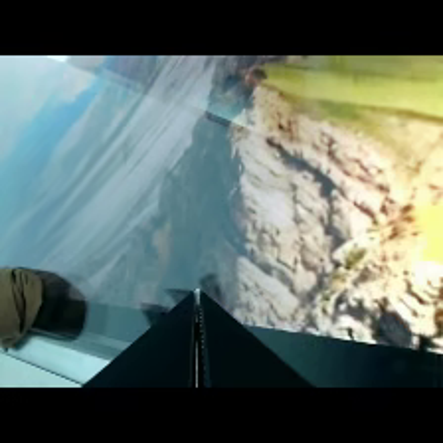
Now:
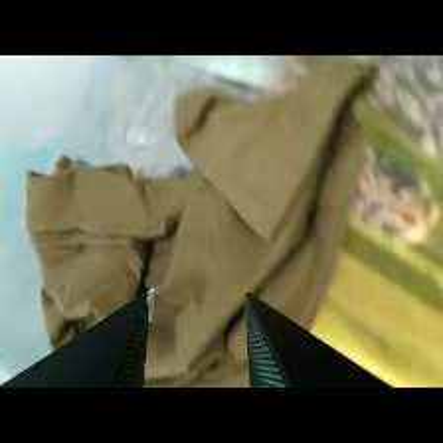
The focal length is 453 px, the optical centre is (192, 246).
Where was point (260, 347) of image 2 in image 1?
on the gripper
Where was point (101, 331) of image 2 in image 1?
on the gripper
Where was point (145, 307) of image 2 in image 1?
on the gripper
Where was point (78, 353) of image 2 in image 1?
on the gripper
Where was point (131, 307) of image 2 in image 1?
on the gripper
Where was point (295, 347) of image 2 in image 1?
on the gripper
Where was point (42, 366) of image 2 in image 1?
on the gripper
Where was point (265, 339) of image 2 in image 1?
on the gripper
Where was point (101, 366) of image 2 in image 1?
on the gripper
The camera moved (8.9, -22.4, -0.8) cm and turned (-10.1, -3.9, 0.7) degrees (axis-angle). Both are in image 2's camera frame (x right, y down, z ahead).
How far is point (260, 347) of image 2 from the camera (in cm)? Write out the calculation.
Same point in image 1: it moves with the camera, so can't triangulate
Depth ≈ 16.7 cm
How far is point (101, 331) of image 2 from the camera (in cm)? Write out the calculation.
Same point in image 1: it moves with the camera, so can't triangulate
Depth ≈ 15.3 cm
